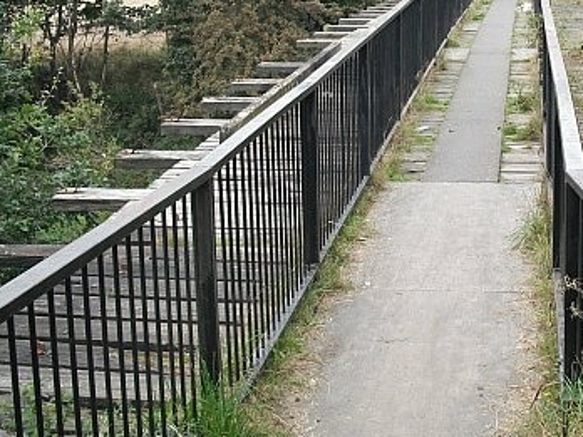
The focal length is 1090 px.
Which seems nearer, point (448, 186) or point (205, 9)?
point (448, 186)

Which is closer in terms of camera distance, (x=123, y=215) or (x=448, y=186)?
(x=123, y=215)

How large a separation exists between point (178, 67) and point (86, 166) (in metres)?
10.0

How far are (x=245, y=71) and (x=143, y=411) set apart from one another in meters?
15.4

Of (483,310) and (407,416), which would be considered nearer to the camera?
(407,416)

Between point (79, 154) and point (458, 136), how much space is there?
5632mm

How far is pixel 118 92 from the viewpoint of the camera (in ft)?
88.3

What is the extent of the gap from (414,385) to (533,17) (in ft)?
52.9

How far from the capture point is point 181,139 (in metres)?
21.2

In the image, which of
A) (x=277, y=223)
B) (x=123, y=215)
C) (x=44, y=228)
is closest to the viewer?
(x=123, y=215)

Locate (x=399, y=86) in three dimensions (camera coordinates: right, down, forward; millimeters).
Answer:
(985, -1207, 9820)

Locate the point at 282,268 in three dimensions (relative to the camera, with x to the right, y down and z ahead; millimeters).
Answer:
(-40, 224, 4906)

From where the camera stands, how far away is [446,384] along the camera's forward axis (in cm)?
447

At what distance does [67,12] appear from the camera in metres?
26.3

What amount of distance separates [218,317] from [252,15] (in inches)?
582

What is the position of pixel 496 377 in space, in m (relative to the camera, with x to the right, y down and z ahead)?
(0.85, 0.66, 4.50)

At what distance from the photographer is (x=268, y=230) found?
4659 millimetres

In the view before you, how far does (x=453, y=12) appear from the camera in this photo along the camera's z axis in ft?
60.4

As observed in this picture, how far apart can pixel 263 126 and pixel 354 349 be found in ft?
3.67

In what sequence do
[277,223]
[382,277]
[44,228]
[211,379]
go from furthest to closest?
[44,228] > [382,277] > [277,223] > [211,379]

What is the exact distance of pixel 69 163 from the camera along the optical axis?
13.1m

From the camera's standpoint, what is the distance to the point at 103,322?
2.97m

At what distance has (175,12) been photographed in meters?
22.5
